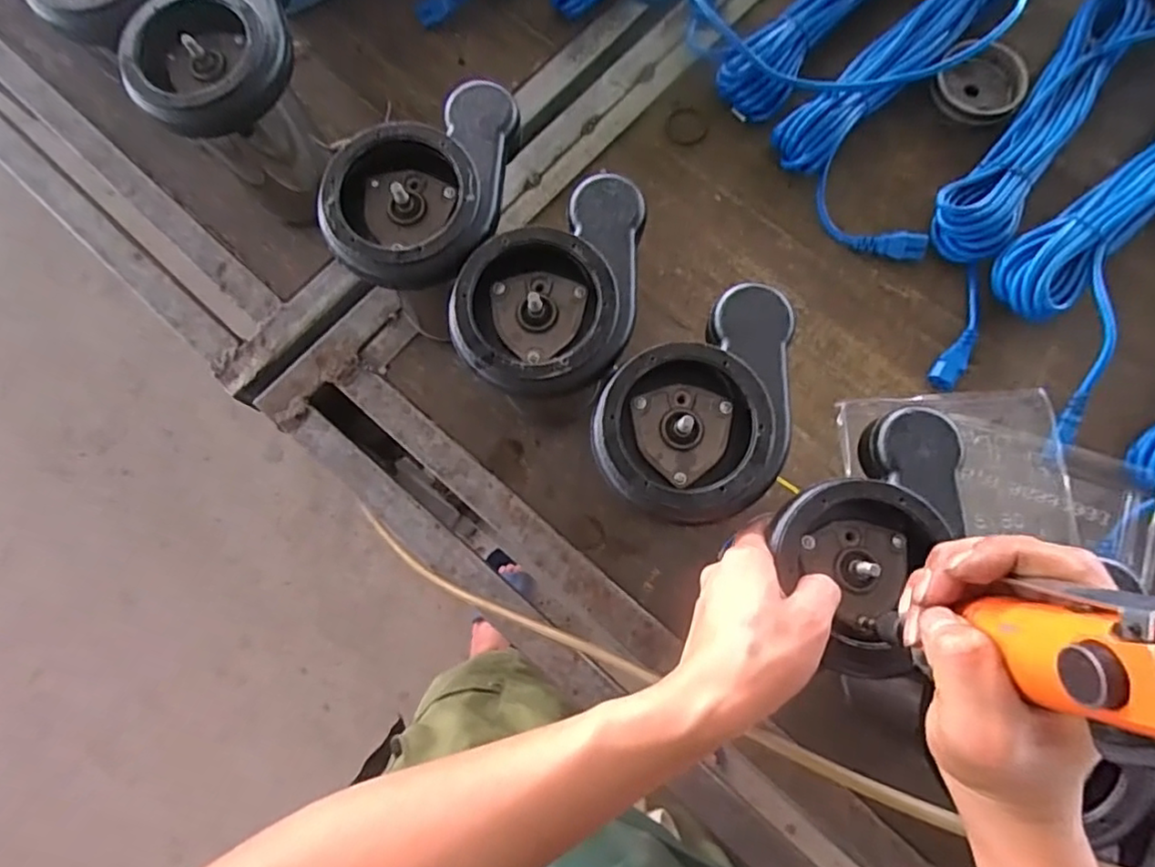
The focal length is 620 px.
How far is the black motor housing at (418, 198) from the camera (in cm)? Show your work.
Edge pixels: (452, 90), (452, 277)
Actual span ≈ 13.8 cm
Span in the image = 277 - 90 = 187 px
Distance = focal length · actual span / span in the image = 620 · 13.8 / 187 = 45.8 cm
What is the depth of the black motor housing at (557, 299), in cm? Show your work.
Edge pixels: (583, 180), (583, 388)
Actual span ≈ 14.7 cm
Span in the image = 388 - 180 = 208 px
Distance = focal length · actual span / span in the image = 620 · 14.7 / 208 = 43.8 cm
